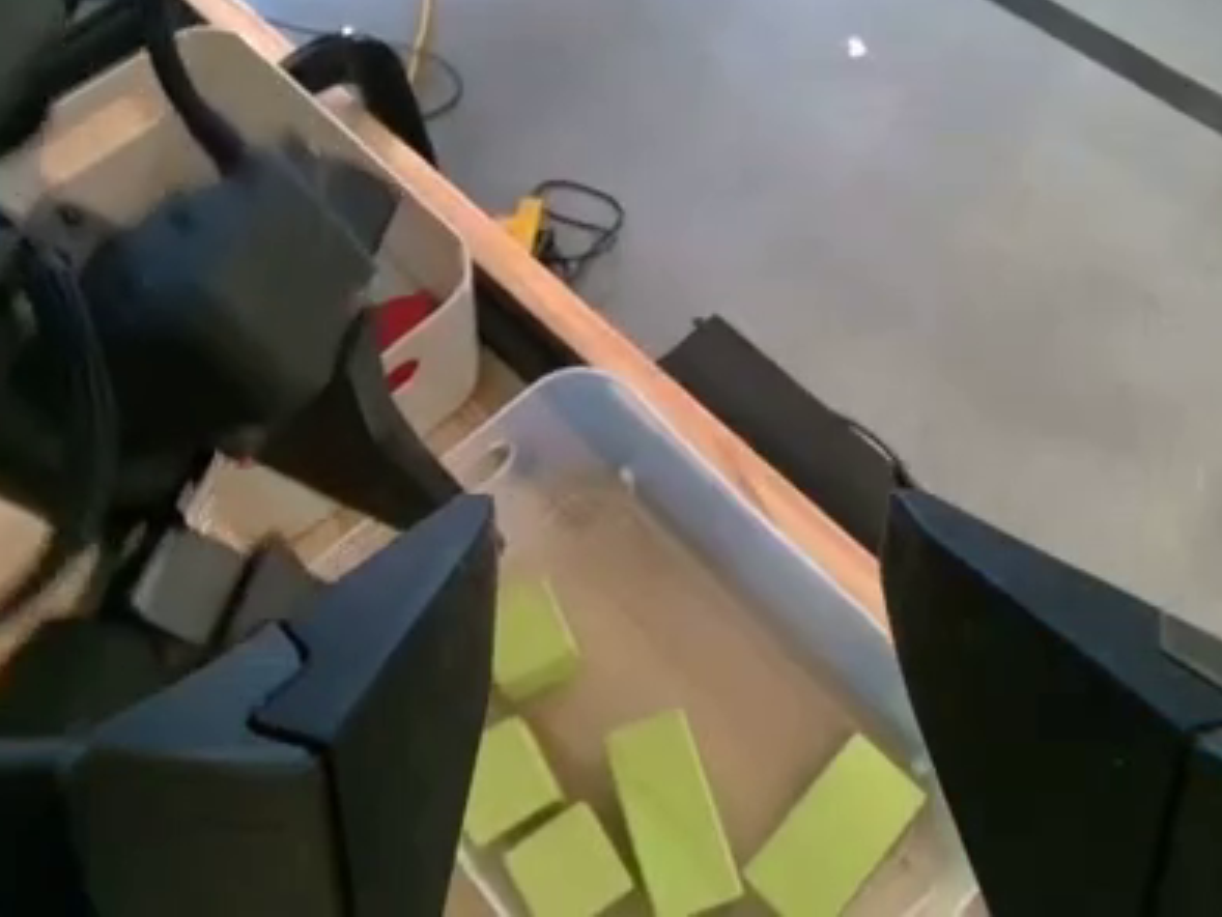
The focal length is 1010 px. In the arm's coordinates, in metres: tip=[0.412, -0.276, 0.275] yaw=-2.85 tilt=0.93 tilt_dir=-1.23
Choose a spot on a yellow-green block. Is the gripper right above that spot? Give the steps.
Yellow-green block: at (682, 843)
Going straight down, the gripper lands at: (695, 845)
Gap right in the image ≈ -0.004 m
Gap up in the image ≈ 0.000 m
Image right, in the arm's axes = (cos(yaw), sin(yaw)) = (cos(-2.85), sin(-2.85)) = (-0.958, -0.287)
Image up, in the arm's axes = (-sin(yaw), cos(yaw)) = (0.287, -0.958)
Move = gap right × image right + gap up × image up = -0.004 × (-0.958, -0.287) + 0.000 × (0.287, -0.958) = (0.004, 0.001) m
Goal = tip + move = (0.412, -0.276) + (0.004, 0.001) = (0.416, -0.275) m
Distance to move = √(0.004² + 0.001²) = 0.004 m
Lined up (within 0.02 m)? 0.004 < 0.02, so yes
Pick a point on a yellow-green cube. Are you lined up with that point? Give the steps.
Yellow-green cube: at (564, 865)
Going straight down, the gripper lands at: (695, 845)
Gap right in the image ≈ -0.042 m
Gap up in the image ≈ -0.007 m
Image right, in the arm's axes = (cos(yaw), sin(yaw)) = (cos(-2.85), sin(-2.85)) = (-0.958, -0.287)
Image up, in the arm's axes = (-sin(yaw), cos(yaw)) = (0.287, -0.958)
Move = gap right × image right + gap up × image up = -0.042 × (-0.958, -0.287) + (-0.007) × (0.287, -0.958) = (0.038, 0.019) m
Goal = tip + move = (0.412, -0.276) + (0.038, 0.019) = (0.450, -0.257) m
Distance to move = √(0.038² + 0.019²) = 0.042 m
Lined up (within 0.02 m)? 0.042 ≥ 0.02, so no
